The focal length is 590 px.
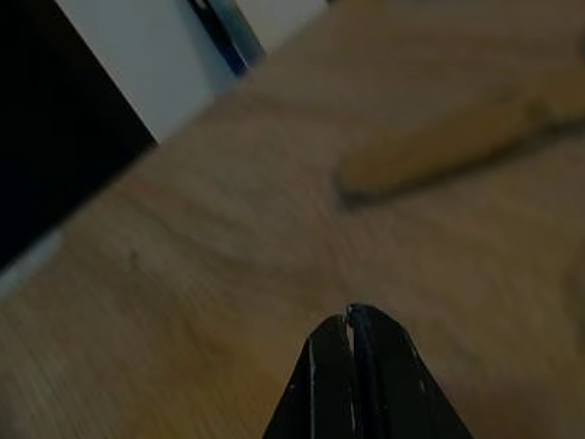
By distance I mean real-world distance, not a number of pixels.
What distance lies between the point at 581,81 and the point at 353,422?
24.2cm

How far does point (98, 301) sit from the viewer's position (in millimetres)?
309

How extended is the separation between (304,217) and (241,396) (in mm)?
99

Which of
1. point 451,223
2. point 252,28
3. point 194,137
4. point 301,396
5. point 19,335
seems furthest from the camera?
point 252,28

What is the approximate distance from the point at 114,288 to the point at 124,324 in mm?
34

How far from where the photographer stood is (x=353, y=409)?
78 mm

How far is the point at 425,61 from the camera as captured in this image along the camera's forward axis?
0.357m

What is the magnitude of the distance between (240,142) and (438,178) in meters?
0.154

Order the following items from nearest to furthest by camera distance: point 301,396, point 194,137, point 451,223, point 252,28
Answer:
point 301,396 < point 451,223 < point 194,137 < point 252,28

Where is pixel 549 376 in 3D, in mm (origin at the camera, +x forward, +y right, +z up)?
(175, 78, -47)

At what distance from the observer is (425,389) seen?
8.1 cm

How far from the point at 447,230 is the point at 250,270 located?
91mm

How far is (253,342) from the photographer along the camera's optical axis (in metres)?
0.237

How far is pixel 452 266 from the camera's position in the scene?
0.729 ft

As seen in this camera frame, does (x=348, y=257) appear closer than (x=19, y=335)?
Yes

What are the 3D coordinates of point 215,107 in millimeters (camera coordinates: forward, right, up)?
(440, -56, 82)

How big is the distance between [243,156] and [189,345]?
0.475ft

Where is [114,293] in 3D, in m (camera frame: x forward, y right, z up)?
(0.308, -0.092, -0.039)

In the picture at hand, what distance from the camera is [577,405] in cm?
16.5

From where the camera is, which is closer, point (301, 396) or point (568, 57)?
point (301, 396)

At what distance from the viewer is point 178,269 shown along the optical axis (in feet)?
0.980

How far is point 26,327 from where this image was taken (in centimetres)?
32.2
